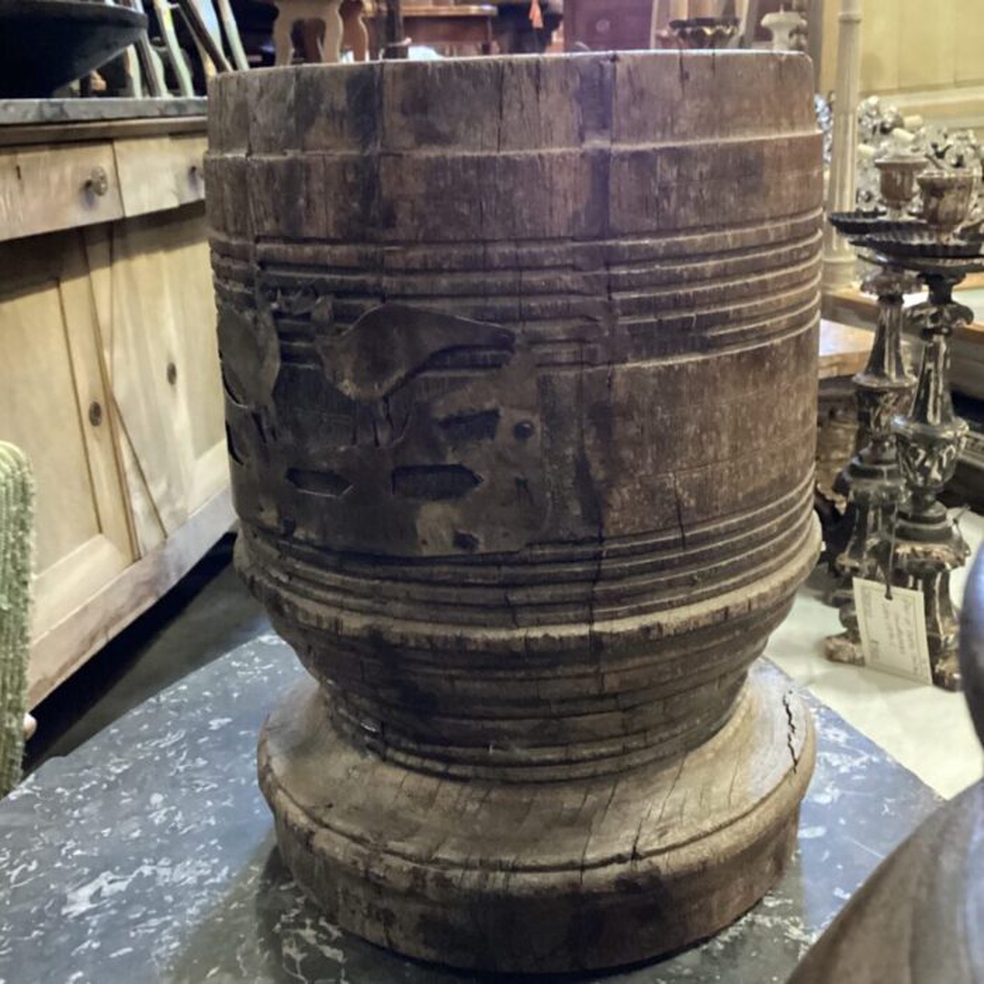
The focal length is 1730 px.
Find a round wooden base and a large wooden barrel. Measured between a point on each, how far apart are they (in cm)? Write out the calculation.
Round wooden base: pixel (537, 841), depth ≈ 101.5 cm
Large wooden barrel: pixel (523, 481), depth ≈ 95.6 cm
Difference across the image ≈ 21.1 cm
Depth difference = 101.5 − 95.6 = 5.9 cm
Distance = √(difference across the image² + depth difference²) = √(21.1² + 5.9²) = 21.9 cm
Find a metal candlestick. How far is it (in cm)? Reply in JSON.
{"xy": [935, 412], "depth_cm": 156.4}
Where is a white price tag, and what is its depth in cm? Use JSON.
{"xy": [893, 630], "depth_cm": 164.0}
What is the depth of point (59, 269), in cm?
155.9
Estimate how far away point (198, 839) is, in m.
1.143
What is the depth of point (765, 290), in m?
0.981
